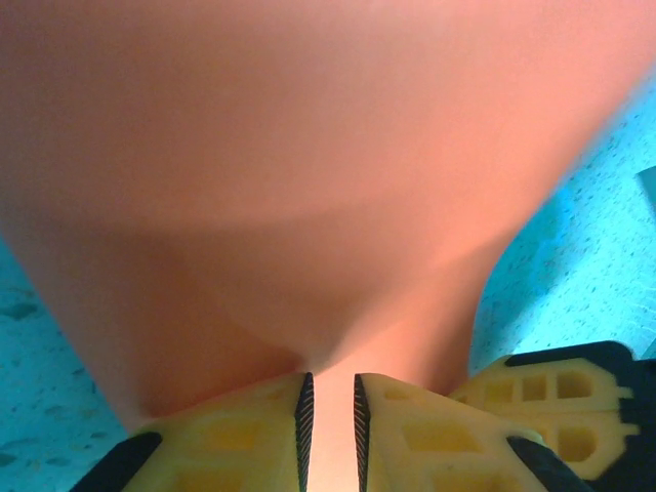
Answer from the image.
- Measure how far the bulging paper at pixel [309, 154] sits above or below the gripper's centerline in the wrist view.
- 2.2 inches up.
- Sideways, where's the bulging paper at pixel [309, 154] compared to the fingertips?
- My estimate is 0.2 inches left.
